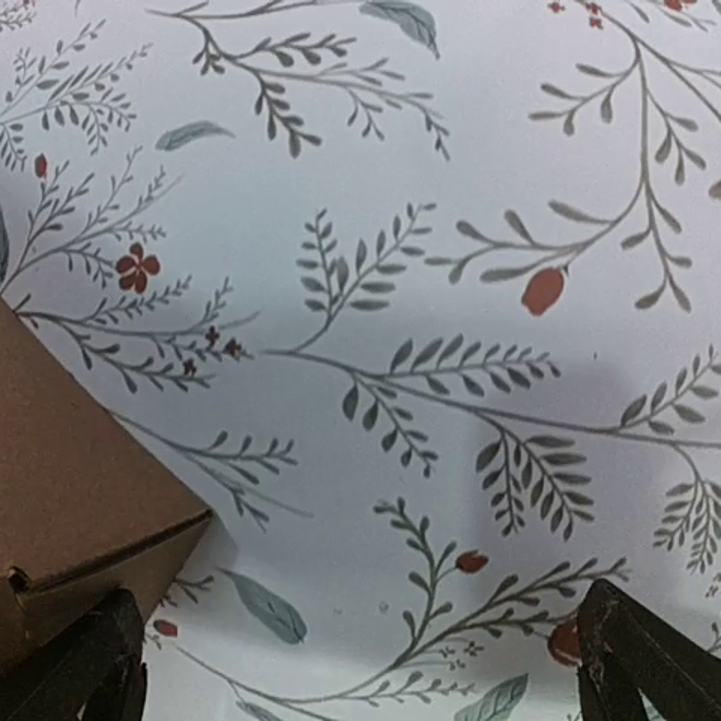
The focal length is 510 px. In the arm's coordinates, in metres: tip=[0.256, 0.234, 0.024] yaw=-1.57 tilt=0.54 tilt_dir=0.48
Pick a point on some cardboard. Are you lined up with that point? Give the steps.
Cardboard: at (18, 506)
Where the gripper would land: (378, 590)
Error right in the picture ≈ -0.049 m
Error up in the picture ≈ 0.028 m
Picture right, in the arm's axes = (cos(yaw), sin(yaw)) = (cos(-1.57), sin(-1.57)) = (0.001, -1.000)
Picture up, in the arm's axes = (-sin(yaw), cos(yaw)) = (1.000, 0.001)
Move = error right · picture right + error up · picture up = -0.049 · (0.001, -1.000) + 0.028 · (1.000, 0.001) = (0.028, 0.049) m
Target = tip + move = (0.256, 0.234) + (0.028, 0.049) = (0.284, 0.283) m
Distance to move = √(0.028² + 0.049²) = 0.056 m
Lined up (within 0.02 m)? 0.056 ≥ 0.02, so no
